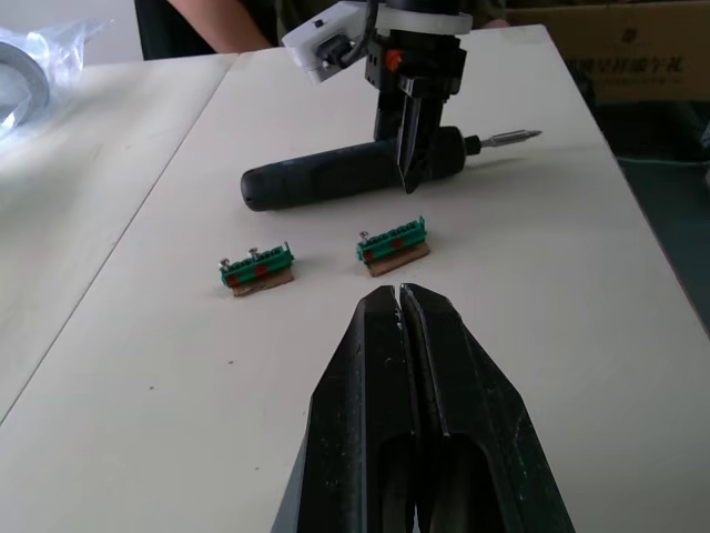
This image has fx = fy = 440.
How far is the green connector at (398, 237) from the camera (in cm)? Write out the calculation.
Actual size ≈ 4.6 cm
Edges: (357, 252), (424, 229)
Size in the image = √((424 - 357)² + (252 - 229)²) = 71 px
Depth = focal length × actual size / size in the image = 440 × 4.6 / 71 = 28.5 cm
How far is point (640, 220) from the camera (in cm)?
28.2
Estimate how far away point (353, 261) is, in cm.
29.6
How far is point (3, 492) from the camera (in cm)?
21.8
